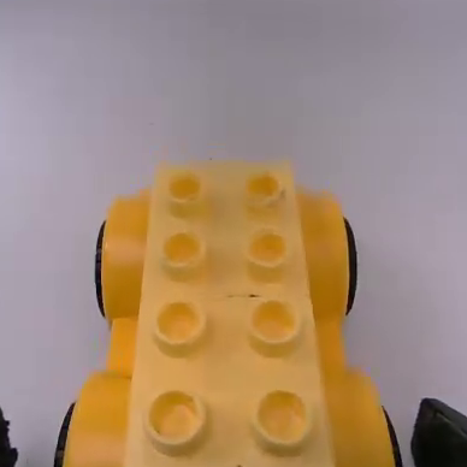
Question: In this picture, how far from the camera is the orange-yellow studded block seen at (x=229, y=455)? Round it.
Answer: 7 centimeters.

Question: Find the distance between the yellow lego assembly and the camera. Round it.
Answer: 7 centimeters.

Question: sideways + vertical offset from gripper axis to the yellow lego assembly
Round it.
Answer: 0 centimeters to the right; 2 centimeters up.

